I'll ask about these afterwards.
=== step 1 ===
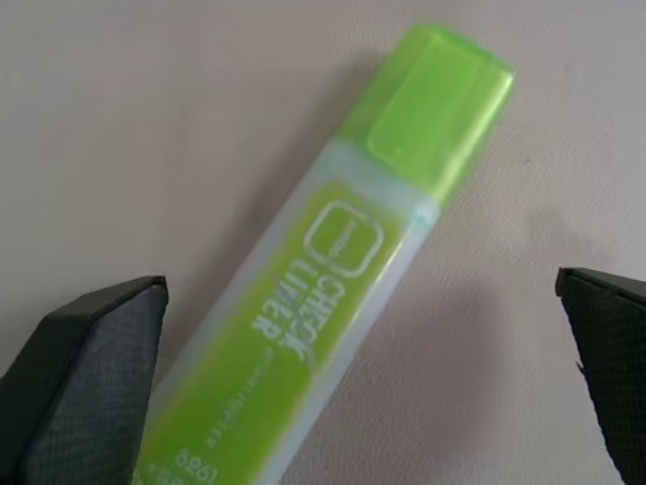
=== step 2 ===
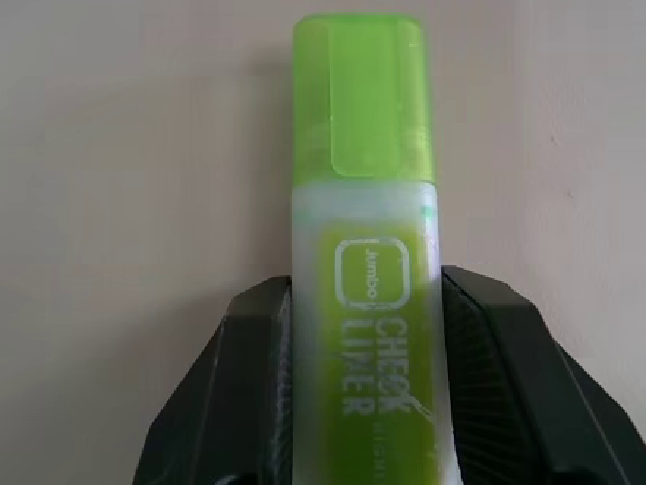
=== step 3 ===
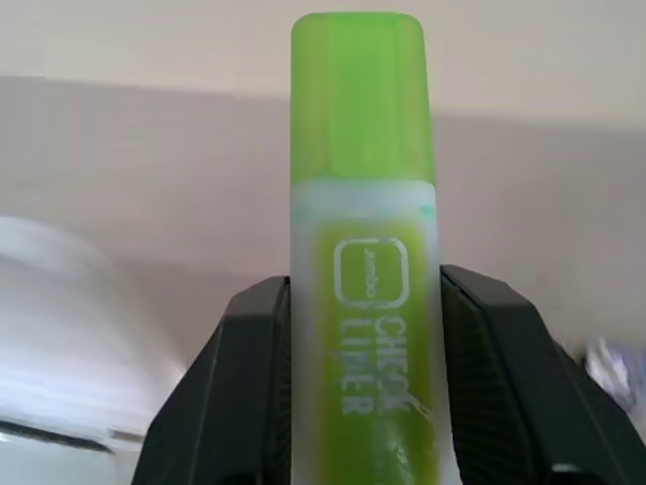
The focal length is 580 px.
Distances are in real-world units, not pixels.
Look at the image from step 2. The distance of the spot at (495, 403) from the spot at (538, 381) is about 0.006 m.
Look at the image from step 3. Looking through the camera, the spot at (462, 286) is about 0.084 m away.
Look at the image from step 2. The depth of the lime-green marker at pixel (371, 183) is 0.090 m.
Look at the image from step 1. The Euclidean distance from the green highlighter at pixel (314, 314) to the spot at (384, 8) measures 0.073 m.
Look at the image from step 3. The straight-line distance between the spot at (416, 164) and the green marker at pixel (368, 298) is 0.024 m.
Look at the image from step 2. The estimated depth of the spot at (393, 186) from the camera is 0.090 m.
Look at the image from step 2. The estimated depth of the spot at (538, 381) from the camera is 0.064 m.
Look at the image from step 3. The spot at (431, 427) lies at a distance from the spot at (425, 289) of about 0.020 m.
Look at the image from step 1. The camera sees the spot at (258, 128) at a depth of 0.118 m.
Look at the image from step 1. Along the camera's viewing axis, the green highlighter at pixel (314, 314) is 0.095 m out.
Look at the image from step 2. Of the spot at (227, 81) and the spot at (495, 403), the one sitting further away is the spot at (227, 81).
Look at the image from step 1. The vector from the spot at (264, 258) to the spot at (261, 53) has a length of 0.050 m.
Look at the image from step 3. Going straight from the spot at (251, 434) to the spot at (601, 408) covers 0.038 m.
